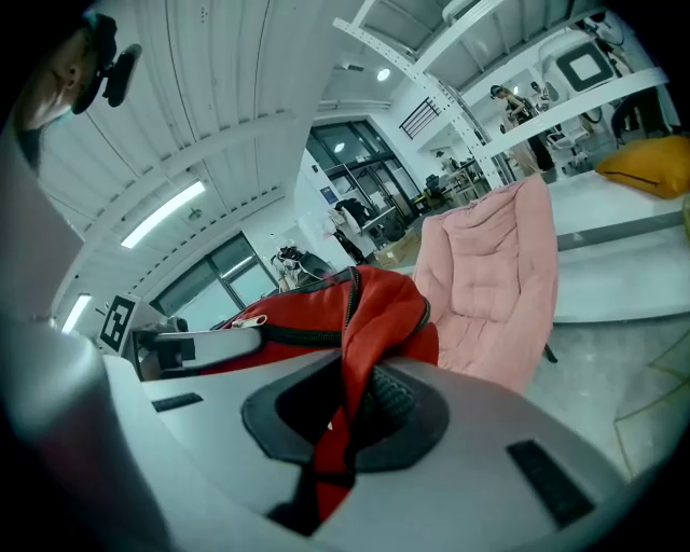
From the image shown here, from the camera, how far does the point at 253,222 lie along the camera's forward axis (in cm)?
289.5

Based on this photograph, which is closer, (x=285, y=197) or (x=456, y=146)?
(x=285, y=197)

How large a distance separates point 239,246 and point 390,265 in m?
3.070

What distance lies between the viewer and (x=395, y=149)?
476.4cm

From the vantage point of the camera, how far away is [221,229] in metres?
2.594

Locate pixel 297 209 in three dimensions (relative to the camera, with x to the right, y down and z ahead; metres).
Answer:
(-1.091, -1.302, 3.239)

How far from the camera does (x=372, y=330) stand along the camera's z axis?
0.094m

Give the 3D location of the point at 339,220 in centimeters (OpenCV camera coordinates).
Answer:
(-20.5, -109.4, 341.4)

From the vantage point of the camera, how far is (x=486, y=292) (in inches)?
22.32

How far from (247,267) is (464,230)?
3.624 meters

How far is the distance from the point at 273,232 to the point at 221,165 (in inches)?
61.17

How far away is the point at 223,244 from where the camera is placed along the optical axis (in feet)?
9.700

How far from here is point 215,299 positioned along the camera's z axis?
2.778m

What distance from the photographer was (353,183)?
4.219 m

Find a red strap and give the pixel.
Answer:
(350, 399)

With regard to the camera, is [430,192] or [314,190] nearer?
[314,190]

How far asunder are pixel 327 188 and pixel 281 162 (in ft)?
4.610

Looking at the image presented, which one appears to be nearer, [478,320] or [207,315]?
[478,320]
